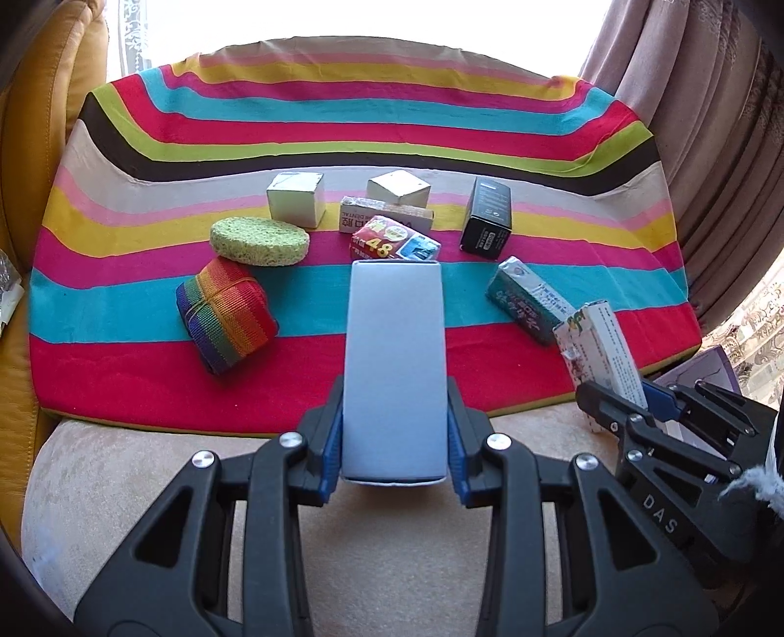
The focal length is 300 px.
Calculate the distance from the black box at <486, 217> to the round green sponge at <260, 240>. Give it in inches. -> Looks like 7.0 inches.
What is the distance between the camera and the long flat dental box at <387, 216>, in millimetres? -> About 240 millimetres from the camera.
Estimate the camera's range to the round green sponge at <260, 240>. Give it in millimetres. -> It's 182 millimetres away.
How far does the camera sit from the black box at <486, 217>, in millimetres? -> Roughly 237 millimetres.
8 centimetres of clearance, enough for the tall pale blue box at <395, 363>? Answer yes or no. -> yes
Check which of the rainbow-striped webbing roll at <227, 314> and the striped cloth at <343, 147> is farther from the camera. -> The striped cloth is further.
